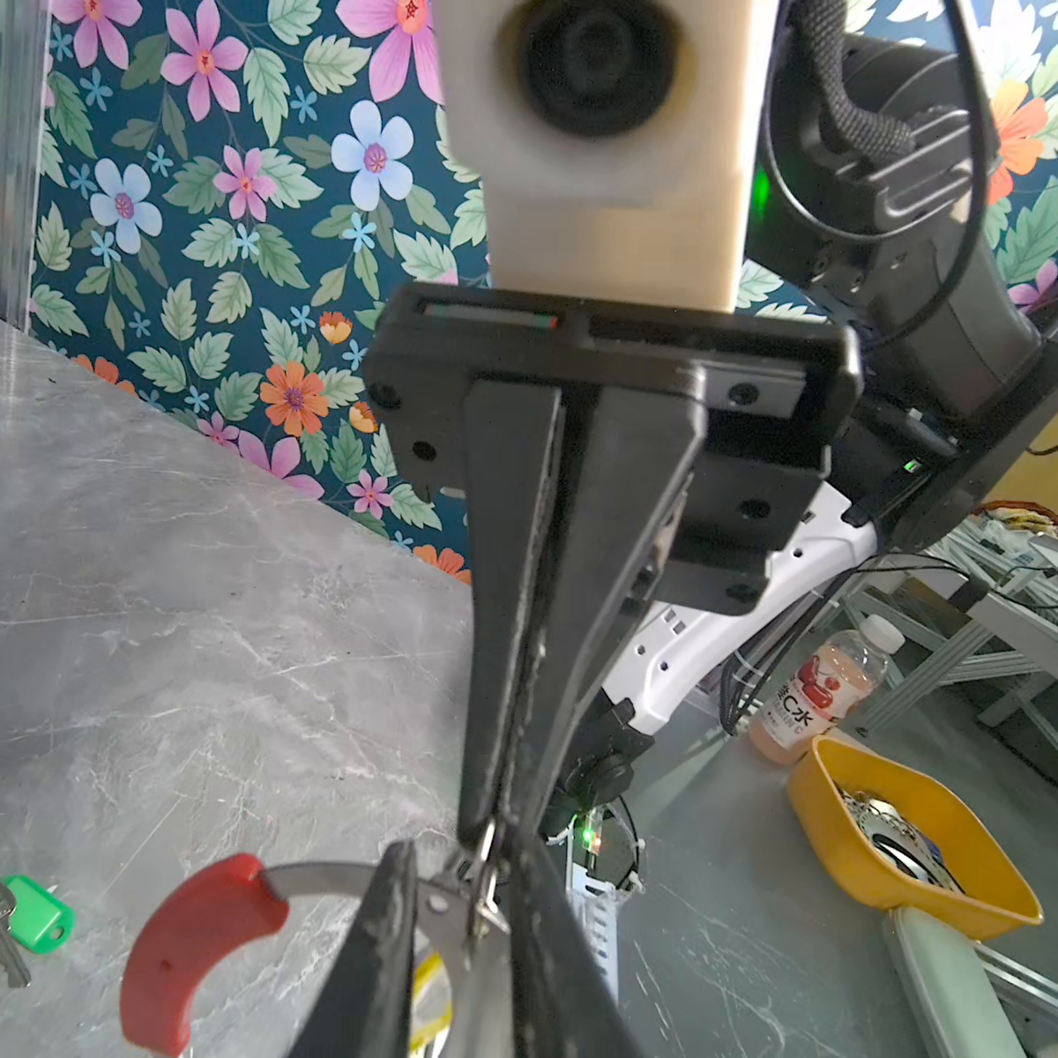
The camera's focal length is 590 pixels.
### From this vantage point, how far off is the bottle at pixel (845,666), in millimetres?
about 654 mm

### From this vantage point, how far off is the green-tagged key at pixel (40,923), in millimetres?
about 309 mm

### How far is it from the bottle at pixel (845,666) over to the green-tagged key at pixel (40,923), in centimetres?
about 73.1 cm

